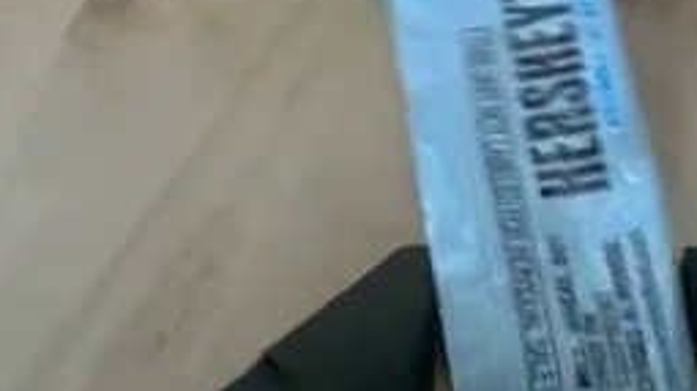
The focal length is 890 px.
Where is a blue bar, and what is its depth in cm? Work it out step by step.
Location: (542, 222)
Opposite edges: (433, 266), (671, 232)
Apparent span = √((671 - 433)² + (266 - 232)²) = 240 px
True span ≈ 2.5 cm
Depth = focal length · true span / apparent span = 890 · 2.5 / 240 = 9.3 cm
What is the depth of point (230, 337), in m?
0.097
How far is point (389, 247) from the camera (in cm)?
9.8
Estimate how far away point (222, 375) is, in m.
0.096
